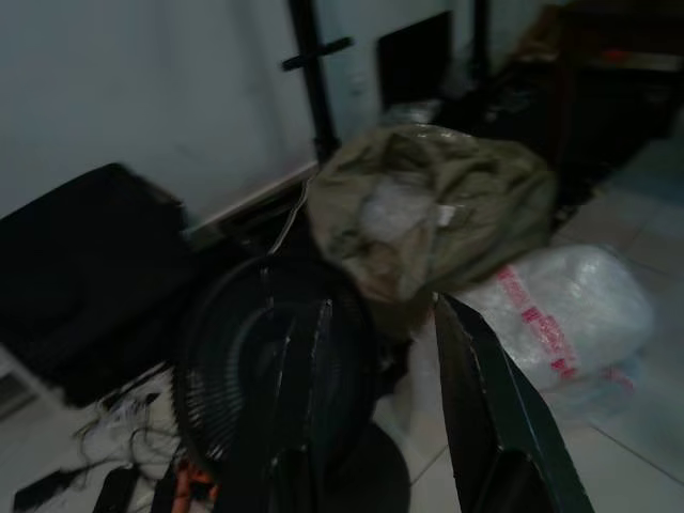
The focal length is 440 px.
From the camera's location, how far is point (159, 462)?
96.6cm

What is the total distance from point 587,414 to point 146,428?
99.2cm

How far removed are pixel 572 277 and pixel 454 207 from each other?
27.9 centimetres

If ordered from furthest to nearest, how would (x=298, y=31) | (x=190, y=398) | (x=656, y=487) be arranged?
(x=298, y=31), (x=656, y=487), (x=190, y=398)

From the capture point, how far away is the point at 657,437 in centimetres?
87.3

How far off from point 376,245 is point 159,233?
535 mm

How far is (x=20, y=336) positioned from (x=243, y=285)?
2.407ft

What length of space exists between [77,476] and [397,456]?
0.719 meters

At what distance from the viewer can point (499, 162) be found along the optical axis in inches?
39.49

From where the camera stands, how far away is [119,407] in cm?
109.0

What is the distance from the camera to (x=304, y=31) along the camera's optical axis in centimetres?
120.9

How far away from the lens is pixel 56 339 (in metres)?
1.011

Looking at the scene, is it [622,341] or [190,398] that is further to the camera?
[622,341]

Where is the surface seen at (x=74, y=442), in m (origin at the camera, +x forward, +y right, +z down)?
(1.041, -0.656, 0.449)

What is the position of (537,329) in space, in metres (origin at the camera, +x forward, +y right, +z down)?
(0.845, 0.369, 0.143)

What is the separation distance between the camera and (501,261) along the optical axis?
0.951 m

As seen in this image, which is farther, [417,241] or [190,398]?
[417,241]

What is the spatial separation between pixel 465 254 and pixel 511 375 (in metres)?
0.807

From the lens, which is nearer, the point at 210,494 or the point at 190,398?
the point at 190,398

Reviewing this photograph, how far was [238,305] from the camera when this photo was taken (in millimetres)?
587

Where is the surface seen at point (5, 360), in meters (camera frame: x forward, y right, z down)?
(0.993, -0.782, 0.239)

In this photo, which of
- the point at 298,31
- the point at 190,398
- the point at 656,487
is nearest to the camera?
the point at 190,398

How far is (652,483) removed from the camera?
81.7cm
